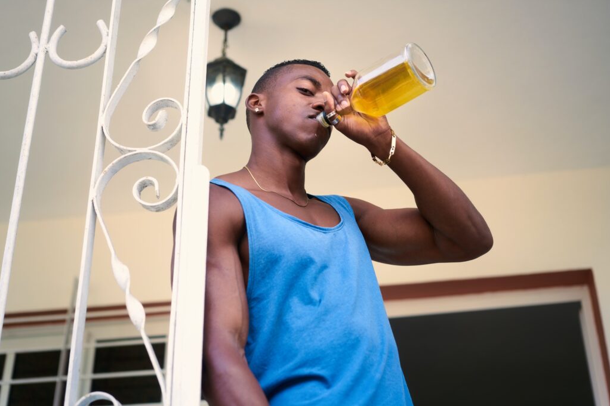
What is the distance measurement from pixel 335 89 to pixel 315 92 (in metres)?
0.11

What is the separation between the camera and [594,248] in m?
3.20

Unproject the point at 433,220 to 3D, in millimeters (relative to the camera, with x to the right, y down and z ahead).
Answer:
(240, 32, 1303)

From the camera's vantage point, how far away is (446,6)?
8.24 feet

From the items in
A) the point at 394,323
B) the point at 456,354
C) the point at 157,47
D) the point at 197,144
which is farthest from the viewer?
the point at 456,354

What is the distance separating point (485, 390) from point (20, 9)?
14.2 ft

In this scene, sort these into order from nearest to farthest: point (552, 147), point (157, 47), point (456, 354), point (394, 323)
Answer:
point (157, 47) → point (552, 147) → point (394, 323) → point (456, 354)

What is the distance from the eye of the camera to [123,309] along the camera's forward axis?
11.2 feet

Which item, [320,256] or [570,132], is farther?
[570,132]

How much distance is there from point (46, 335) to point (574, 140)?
270 cm

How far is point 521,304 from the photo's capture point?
3.20 metres

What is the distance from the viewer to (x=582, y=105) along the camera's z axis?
2992 mm

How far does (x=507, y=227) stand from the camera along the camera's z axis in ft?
10.9

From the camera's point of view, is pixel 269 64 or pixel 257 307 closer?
pixel 257 307

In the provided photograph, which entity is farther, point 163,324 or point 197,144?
point 163,324

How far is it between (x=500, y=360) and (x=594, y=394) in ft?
6.29

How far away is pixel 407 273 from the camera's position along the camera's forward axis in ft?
10.6

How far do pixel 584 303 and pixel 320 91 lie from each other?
7.66ft

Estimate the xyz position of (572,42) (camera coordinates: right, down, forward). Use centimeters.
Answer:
(103, -62, 268)

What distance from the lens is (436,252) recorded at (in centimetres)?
135

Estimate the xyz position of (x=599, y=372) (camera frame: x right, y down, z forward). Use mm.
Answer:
(1260, 727, 2977)

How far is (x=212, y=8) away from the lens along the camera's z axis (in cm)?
254

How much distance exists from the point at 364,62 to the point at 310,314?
6.30 ft
